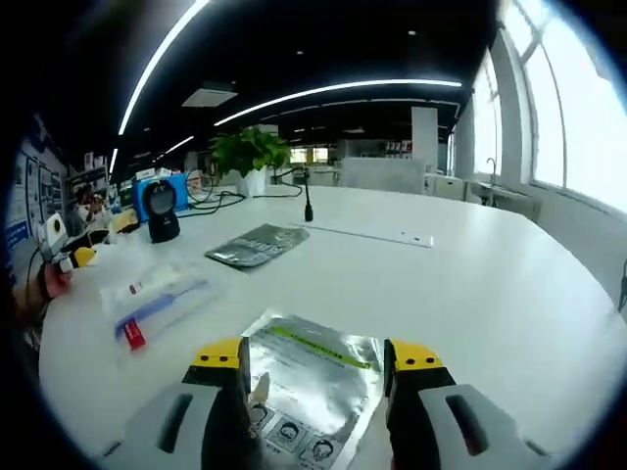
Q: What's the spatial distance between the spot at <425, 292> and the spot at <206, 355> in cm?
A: Approximately 20.7 centimetres.
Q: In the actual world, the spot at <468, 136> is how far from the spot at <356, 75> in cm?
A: Approximately 248.5 centimetres.
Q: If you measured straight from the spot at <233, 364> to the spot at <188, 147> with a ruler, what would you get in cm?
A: Approximately 677.4 centimetres.
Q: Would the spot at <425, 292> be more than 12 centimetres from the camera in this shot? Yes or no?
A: Yes.
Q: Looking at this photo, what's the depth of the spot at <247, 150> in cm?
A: Approximately 74.0 centimetres.
